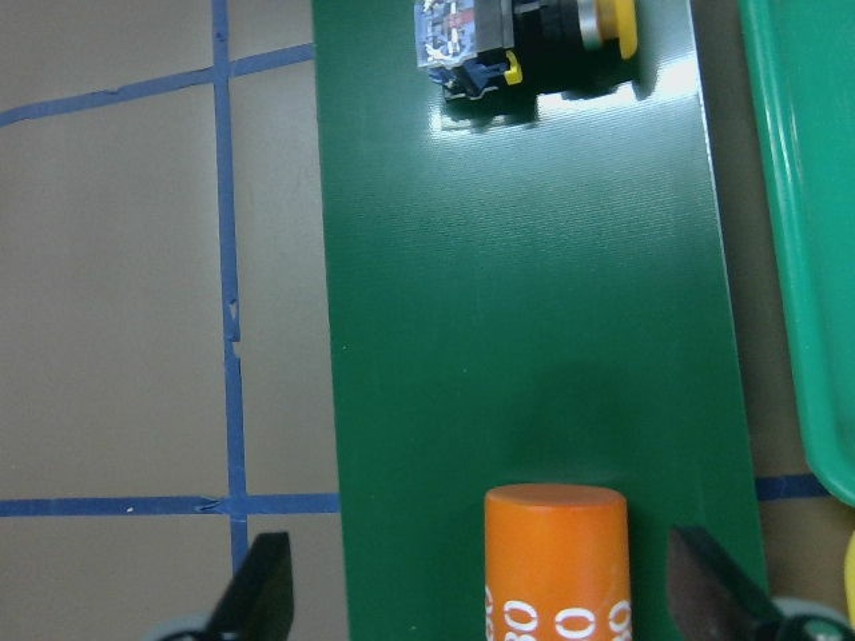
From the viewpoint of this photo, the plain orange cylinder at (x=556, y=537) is 194 millimeters away.
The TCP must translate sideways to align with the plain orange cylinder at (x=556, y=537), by 27 millimeters right.
